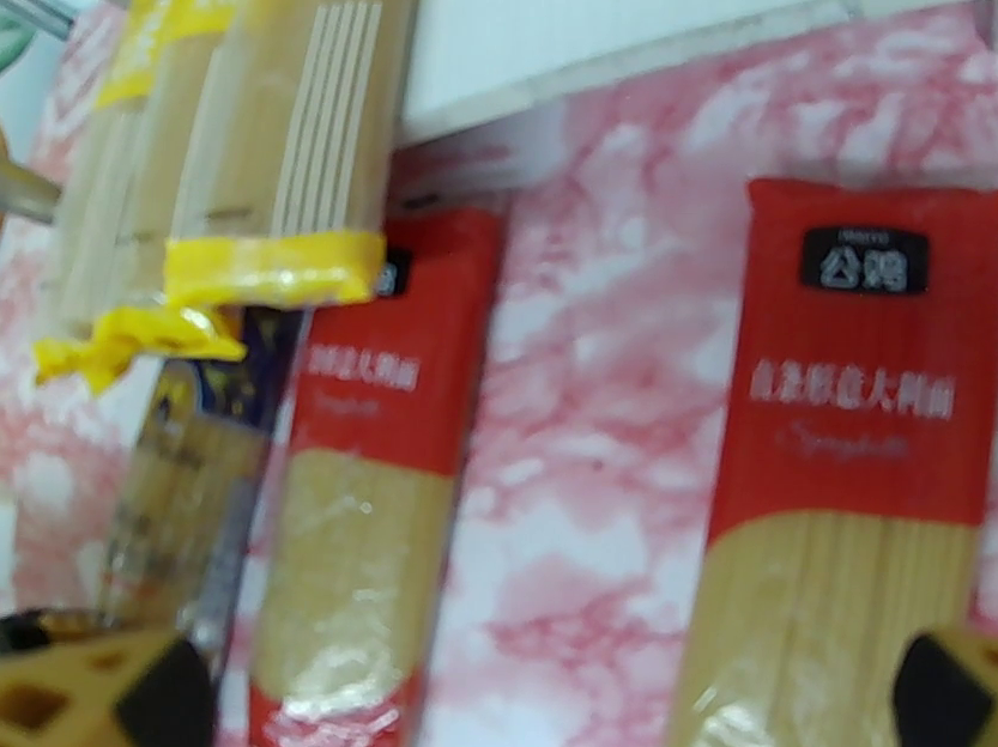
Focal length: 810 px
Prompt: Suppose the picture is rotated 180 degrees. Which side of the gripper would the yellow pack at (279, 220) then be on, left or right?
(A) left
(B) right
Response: B

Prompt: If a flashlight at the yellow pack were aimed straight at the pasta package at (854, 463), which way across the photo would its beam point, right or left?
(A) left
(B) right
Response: B

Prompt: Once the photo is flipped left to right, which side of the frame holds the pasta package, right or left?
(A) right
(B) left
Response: B

